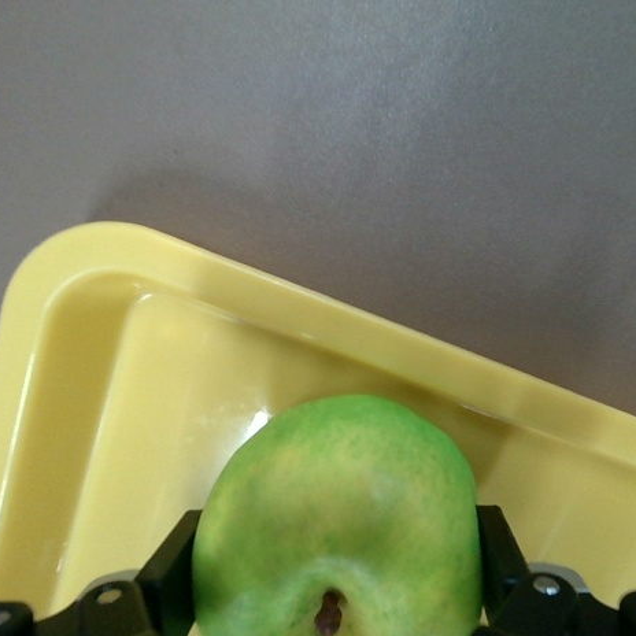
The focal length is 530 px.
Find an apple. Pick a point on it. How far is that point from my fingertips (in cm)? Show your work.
Where the fingertips would meet: at (343, 524), depth ≈ 16.4 cm
Apple: at (339, 528), depth ≈ 12.0 cm
Forward = object depth - fingertip depth = 12.0 - 16.4 = -4.4 cm
Right of the fingertips ≈ 0.2 cm
Down from the fingertips ≈ -1.5 cm
Distance = √(forward² + right² + down²) = √((-4.4)² + 0.2² + (-1.5)²) = 4.7 cm
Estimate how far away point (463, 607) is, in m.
0.12
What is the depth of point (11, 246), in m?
0.18
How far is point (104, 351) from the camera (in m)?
0.18
